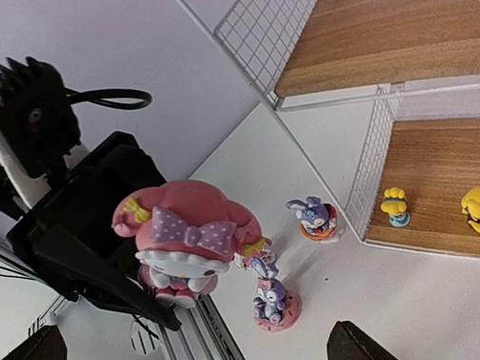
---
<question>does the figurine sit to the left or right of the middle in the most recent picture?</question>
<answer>right</answer>
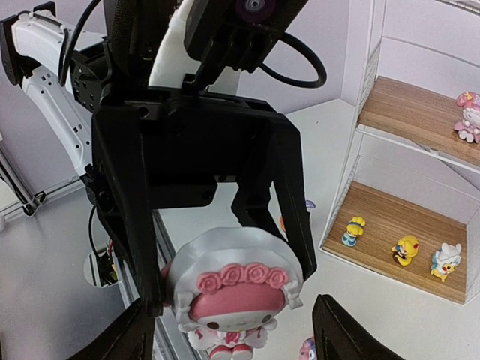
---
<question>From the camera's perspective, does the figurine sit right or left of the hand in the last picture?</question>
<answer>right</answer>
